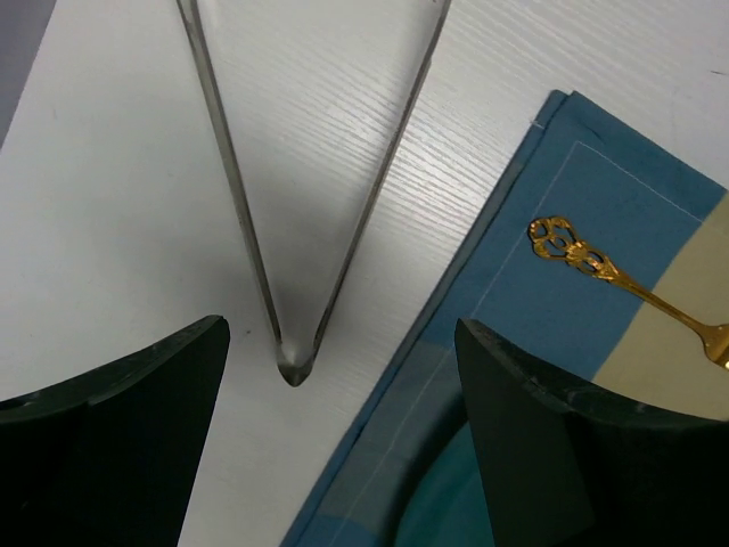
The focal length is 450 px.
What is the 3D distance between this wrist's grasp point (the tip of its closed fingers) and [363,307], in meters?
0.12

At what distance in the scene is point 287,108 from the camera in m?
0.24

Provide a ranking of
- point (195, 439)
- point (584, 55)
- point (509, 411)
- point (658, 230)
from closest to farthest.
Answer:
point (509, 411), point (195, 439), point (584, 55), point (658, 230)

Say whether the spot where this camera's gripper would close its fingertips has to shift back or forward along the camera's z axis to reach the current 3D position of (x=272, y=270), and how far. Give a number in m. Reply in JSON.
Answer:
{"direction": "forward", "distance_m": 0.114}

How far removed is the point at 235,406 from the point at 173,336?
6.76 inches

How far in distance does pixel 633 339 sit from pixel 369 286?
6.65 inches

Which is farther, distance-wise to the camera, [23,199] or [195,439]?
[23,199]

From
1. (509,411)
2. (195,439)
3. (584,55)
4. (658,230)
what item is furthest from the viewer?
(658,230)

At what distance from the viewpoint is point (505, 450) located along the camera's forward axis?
0.10 meters

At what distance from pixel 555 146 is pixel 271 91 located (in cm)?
16.1

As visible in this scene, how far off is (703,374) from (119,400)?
33.5cm

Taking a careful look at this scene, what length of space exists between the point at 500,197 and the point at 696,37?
0.13 meters

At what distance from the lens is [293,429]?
286 mm

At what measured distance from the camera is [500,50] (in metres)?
0.24

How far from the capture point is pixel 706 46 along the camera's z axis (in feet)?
0.79

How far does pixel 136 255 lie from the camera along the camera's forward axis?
260 millimetres

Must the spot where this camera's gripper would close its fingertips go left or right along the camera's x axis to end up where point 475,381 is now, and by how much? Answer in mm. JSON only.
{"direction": "right", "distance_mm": 39}

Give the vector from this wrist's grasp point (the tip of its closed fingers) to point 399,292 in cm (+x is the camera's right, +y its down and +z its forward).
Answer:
(3.1, -0.8, 11.8)

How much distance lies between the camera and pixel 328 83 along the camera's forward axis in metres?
0.24

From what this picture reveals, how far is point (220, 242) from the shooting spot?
10.21 inches

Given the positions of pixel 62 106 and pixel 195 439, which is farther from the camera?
pixel 62 106

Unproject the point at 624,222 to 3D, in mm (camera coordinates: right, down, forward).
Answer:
(158, -32, 260)

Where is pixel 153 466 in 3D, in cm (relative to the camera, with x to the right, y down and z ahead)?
(-4.5, 4.2, 10.0)

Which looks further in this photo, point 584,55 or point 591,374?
point 591,374

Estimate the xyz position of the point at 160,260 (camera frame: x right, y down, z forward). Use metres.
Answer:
(-0.115, -0.010, 0.261)

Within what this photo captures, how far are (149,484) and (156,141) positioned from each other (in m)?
0.20

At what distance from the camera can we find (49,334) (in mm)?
269
